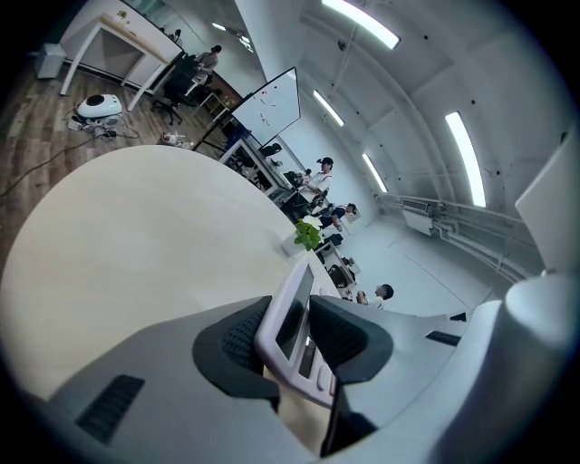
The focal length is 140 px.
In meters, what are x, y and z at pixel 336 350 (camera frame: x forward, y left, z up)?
(0.076, -0.033, -0.083)

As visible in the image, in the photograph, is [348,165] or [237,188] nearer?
[237,188]

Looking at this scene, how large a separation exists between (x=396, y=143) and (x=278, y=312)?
435.9 centimetres

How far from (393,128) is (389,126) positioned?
148 mm

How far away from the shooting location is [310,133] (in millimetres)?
4367

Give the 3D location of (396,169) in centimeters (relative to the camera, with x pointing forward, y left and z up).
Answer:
(325.3, -315.5, 186.0)

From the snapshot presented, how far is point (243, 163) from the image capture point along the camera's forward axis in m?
2.801

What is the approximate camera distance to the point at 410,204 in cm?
286.8

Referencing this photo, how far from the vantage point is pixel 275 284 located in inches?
11.92

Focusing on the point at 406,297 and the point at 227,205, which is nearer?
the point at 227,205

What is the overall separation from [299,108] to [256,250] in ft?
8.950

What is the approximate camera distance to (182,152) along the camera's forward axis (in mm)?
285

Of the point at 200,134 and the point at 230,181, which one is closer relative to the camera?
the point at 230,181

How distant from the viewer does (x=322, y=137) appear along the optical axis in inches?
172.86

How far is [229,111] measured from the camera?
3.866 ft

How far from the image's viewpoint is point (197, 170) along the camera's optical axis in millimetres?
305

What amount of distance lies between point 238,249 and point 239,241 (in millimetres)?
26

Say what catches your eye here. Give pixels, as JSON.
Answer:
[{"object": "calculator", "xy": [295, 326]}]
